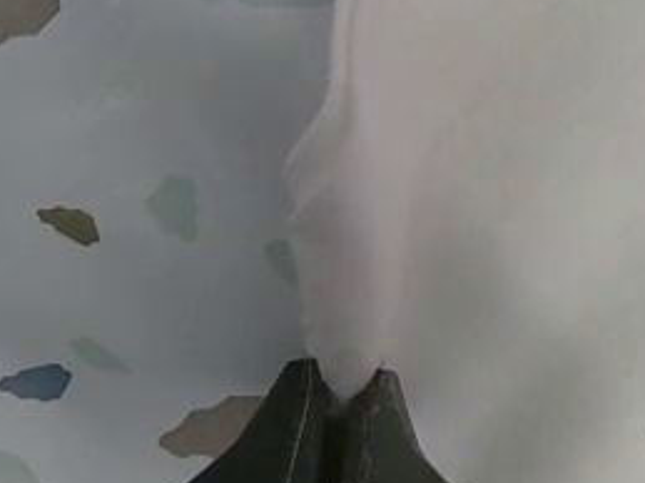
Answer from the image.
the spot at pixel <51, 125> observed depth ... 14cm.
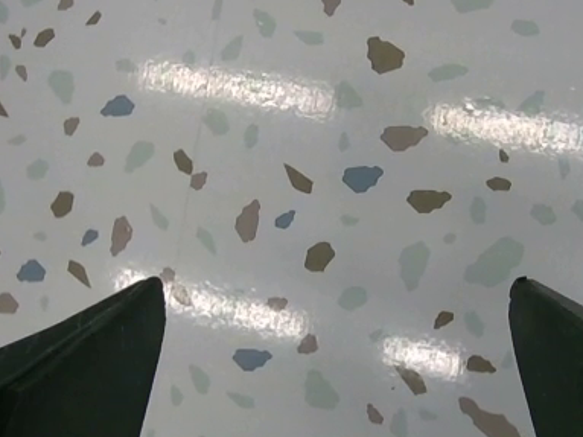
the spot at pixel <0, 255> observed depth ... 34cm.
